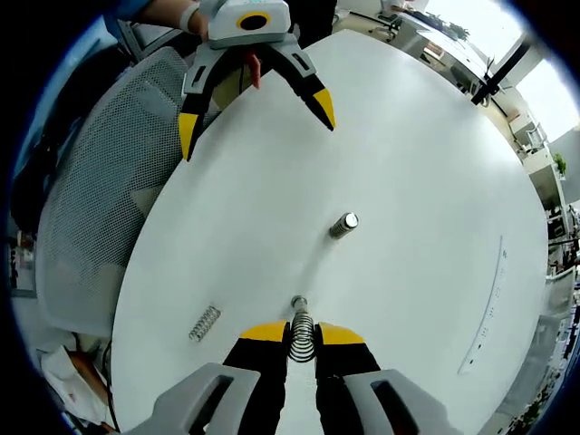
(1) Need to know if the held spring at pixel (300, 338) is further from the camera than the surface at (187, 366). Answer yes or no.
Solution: No
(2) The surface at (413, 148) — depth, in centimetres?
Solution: About 25.0 cm from the camera.
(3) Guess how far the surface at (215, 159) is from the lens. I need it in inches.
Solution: Depth: 8.9 in.
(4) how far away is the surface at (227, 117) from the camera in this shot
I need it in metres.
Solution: Roughly 0.240 m from the viewpoint.
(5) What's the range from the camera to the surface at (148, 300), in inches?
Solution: The camera is 7.4 in from the surface at (148, 300).
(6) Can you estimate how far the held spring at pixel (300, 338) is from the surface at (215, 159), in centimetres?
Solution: The distance is about 23.1 cm.
